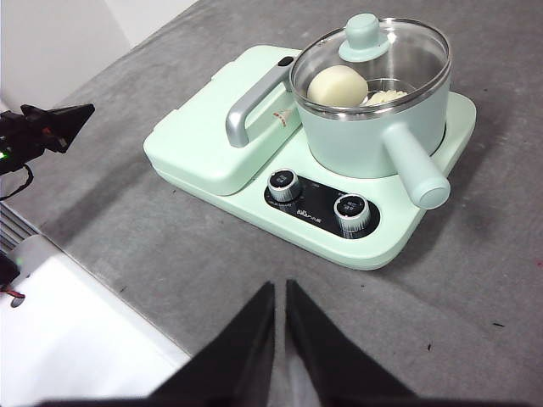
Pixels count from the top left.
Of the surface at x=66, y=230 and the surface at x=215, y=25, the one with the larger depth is the surface at x=215, y=25.
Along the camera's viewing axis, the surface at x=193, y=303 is 16.8 inches out.
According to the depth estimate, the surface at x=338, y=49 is 16.4 inches from the camera.
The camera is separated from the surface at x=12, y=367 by 17.1 inches.
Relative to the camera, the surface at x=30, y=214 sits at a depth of 24.3 inches.
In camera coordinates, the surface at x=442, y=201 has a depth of 12.2 inches.
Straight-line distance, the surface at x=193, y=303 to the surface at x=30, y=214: 14.5 inches.
